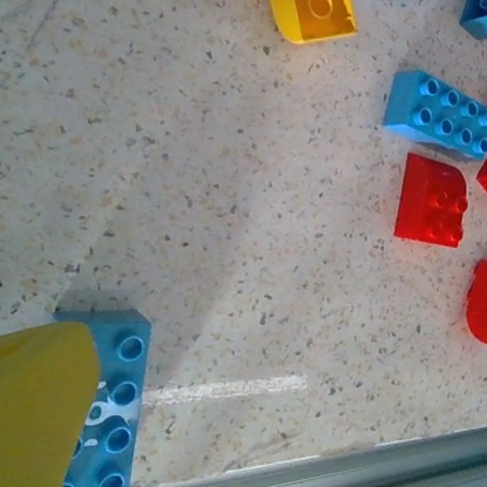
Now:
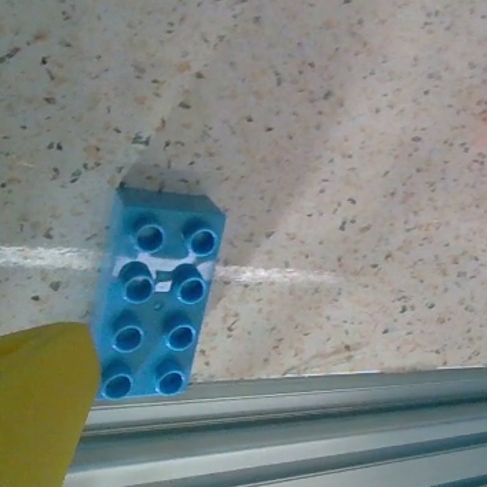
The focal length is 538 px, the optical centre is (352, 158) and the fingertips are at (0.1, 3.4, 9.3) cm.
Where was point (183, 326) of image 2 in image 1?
[119, 429]
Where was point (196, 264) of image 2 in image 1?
[127, 370]
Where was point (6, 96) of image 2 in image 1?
out of view
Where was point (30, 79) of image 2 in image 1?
out of view
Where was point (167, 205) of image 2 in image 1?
[98, 321]
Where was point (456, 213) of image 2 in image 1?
[366, 295]
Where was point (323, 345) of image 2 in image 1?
[260, 436]
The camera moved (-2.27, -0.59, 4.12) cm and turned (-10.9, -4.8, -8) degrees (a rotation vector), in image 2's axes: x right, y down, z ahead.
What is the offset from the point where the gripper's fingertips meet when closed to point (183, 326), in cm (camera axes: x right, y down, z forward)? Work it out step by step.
In image 1: (119, 429)
Lens distortion: small
Corrected for the turn = (119, 429) rotated by (10.9, 4.8, 8) degrees = (159, 277)
Shift in y = 277 - 326 = -49 px
Pixels from centre = 277 - 158 = 119 px
Depth = (focal length * move down - pixels from centre * move ahead) / shift = (538 * (-0.59) - 119 * 4.12) / (-49) = (-317.42 - 490.28) / (-49) = -807.7 / (-49) = 16.5 cm
Right of the camera = (x - centre x) * depth / focal length = (183 - 352) * 16.5 / 538 = -5.2 cm
Down from the camera = (y - centre y) * depth / focal length = (326 - 158) * 16.5 / 538 = 5.2 cm
Offset = (right, down, depth) - fingertips = (-5.2, 5.2, 16.5) - (0.1, 3.4, 9.3) = (-5.3, 1.8, 7.2) cm
If I closed now, would that point be between the fingertips? no
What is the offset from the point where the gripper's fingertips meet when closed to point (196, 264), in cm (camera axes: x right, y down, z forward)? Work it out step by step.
In image 1: (127, 370)
Lens distortion: small
Corrected for the turn = (127, 370) rotated by (10.9, 4.8, 8) degrees = (169, 227)
Shift in y = 227 - 264 = -37 px
Pixels from centre = 227 - 158 = 69 px
Depth = (focal length * move down - pixels from centre * move ahead) / shift = (538 * (-0.59) - 69 * 4.12) / (-37) = (-317.42 - 284.28) / (-37) = -601.7 / (-37) = 16.3 cm
Right of the camera = (x - centre x) * depth / focal length = (196 - 352) * 16.3 / 538 = -4.7 cm
Down from the camera = (y - centre y) * depth / focal length = (264 - 158) * 16.3 / 538 = 3.2 cm
Offset = (right, down, depth) - fingertips = (-4.7, 3.2, 16.3) - (0.1, 3.4, 9.3) = (-4.8, -0.2, 7.0) cm
If I closed now, would that point be between the fingertips? no
